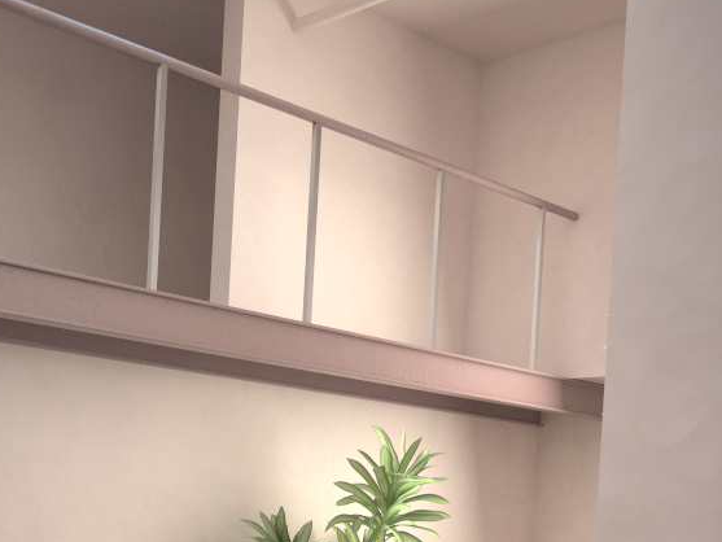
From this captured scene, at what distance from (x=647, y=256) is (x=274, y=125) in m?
5.36

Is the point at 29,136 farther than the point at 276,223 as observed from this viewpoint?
Yes

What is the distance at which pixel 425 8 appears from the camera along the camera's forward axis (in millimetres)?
7207

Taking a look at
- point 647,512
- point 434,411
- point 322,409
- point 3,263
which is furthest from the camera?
point 434,411

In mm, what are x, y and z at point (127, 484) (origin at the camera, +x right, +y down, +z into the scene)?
(-1125, 1008, 5580)

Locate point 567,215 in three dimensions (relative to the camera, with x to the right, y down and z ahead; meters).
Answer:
(1.20, -0.30, 7.10)

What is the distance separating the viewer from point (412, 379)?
6.04 meters

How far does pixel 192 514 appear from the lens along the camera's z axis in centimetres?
582

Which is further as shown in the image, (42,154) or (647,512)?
(42,154)

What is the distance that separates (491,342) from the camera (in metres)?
7.45

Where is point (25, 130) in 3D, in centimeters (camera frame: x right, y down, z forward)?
(-204, -82, 754)

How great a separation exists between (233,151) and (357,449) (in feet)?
5.53

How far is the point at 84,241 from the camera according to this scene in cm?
772

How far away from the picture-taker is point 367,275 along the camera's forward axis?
7.03 m

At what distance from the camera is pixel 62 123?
7.73m

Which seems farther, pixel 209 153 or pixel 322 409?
pixel 209 153

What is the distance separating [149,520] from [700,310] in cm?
467

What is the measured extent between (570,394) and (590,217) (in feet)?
3.38

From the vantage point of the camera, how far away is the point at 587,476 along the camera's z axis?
7.54m

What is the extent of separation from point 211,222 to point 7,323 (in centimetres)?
330

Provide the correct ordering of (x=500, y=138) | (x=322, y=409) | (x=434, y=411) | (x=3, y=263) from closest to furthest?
1. (x=3, y=263)
2. (x=322, y=409)
3. (x=434, y=411)
4. (x=500, y=138)

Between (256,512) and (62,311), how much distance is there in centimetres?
191

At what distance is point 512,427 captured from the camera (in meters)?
7.71
